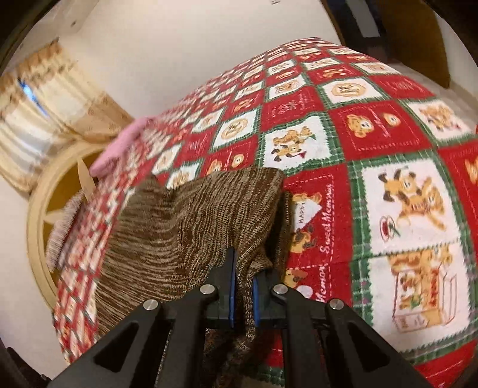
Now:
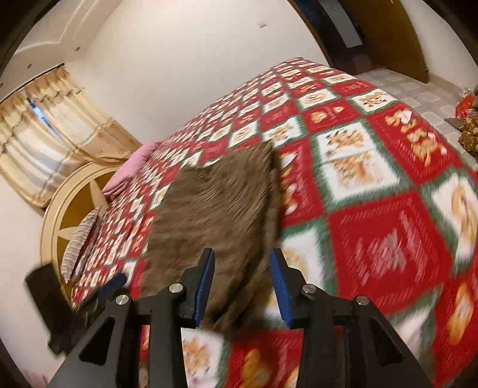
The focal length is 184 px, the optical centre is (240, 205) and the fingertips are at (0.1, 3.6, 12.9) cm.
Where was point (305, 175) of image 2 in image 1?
[335, 271]
